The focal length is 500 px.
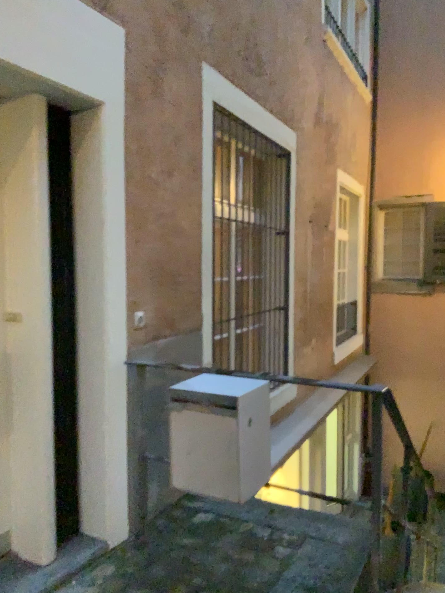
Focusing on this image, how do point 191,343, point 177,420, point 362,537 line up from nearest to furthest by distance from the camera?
1. point 177,420
2. point 362,537
3. point 191,343

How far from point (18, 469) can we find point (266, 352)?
2360 mm

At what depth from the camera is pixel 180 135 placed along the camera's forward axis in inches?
111

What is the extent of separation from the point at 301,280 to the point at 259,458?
3.10 meters

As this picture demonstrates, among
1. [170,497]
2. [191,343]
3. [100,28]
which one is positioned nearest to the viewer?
[100,28]

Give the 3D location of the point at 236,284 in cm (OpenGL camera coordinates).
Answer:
(10, 8, -358)

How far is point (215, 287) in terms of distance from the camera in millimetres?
3278

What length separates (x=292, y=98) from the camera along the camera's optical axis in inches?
179

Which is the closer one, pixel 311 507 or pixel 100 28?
pixel 100 28

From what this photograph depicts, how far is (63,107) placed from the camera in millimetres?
2234

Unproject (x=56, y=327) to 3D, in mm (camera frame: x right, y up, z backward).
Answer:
(-724, -133, -2184)

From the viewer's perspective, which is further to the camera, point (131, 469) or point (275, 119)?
point (275, 119)

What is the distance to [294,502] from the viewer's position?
2907 millimetres

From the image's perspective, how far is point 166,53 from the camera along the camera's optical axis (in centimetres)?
267

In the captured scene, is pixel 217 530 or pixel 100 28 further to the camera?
pixel 217 530

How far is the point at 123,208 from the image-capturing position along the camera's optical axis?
7.83 ft

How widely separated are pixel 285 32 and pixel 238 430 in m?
3.78

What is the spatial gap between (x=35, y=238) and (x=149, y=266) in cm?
66

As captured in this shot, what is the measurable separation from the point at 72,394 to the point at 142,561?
81 cm

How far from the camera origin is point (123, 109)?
2375 mm

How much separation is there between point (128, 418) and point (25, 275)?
2.80 ft

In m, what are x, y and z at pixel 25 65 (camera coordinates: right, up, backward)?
(-0.72, 0.85, -1.83)

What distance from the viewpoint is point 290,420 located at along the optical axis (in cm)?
438
